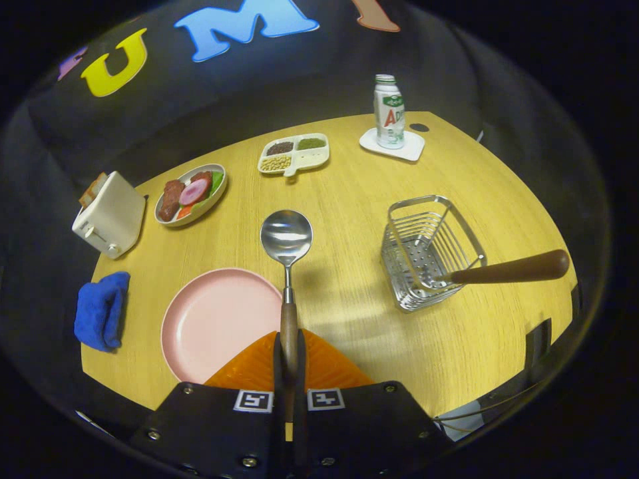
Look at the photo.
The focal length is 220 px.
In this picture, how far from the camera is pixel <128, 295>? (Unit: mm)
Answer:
299 mm
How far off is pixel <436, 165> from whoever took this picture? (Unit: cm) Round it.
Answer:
39 cm
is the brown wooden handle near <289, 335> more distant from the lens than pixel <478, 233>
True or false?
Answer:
false
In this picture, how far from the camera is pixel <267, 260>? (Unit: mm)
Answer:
308 mm
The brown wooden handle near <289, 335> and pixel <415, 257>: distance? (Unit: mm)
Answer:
204 mm
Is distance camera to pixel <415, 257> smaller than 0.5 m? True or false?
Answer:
true
